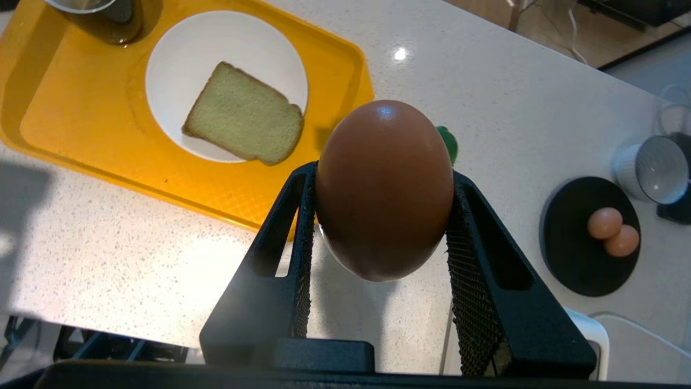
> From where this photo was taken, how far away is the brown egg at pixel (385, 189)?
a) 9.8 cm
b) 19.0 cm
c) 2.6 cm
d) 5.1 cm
a
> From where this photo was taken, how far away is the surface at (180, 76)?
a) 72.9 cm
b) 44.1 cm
b
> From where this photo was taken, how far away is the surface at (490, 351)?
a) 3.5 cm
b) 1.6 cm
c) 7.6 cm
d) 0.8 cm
c
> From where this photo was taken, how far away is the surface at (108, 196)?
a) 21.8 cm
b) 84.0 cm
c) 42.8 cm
c
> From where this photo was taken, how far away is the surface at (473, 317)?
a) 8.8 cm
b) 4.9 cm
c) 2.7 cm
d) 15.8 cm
a
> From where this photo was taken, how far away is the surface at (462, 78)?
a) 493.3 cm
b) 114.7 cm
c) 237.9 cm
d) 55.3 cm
d
